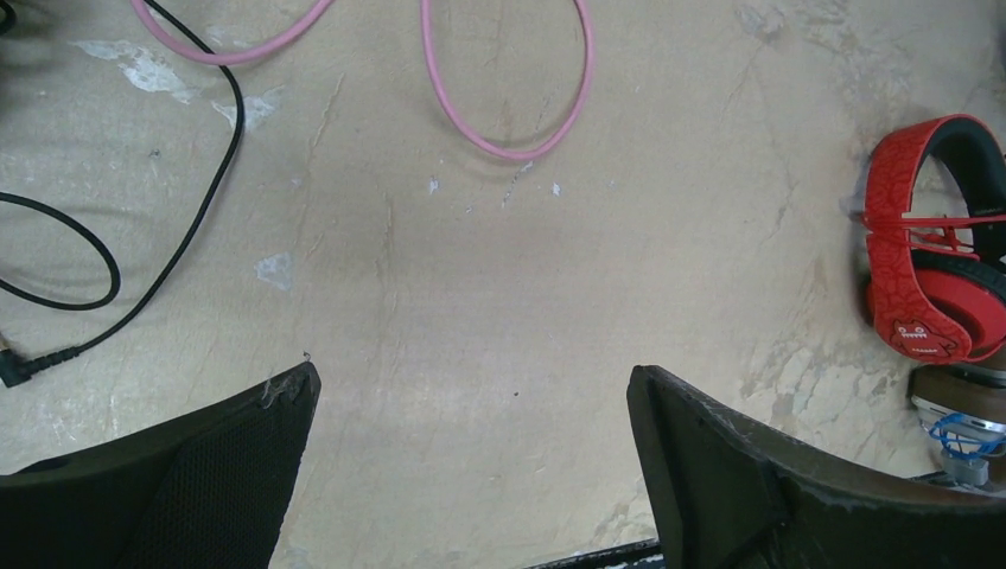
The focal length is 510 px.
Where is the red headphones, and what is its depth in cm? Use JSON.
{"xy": [937, 283], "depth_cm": 35.9}
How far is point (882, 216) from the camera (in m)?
0.372
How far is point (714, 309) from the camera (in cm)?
35.3
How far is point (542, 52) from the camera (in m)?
0.275
